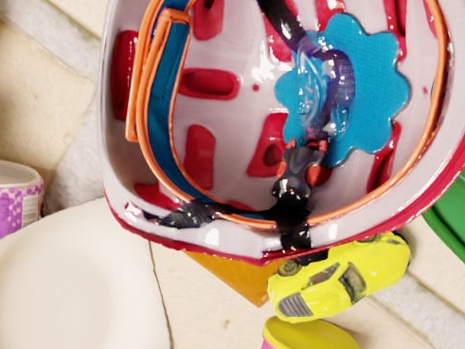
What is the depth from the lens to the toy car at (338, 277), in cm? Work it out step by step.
Opposite edges: (268, 298), (411, 255)
True span across the line of sight ≈ 10.4 cm
Span in the image = √((411 − 268)² + (298 − 255)²) = 149 px
Focal length ≈ 870 px
Depth = focal length × true span / span in the image = 870 × 10.4 / 149 = 60.7 cm
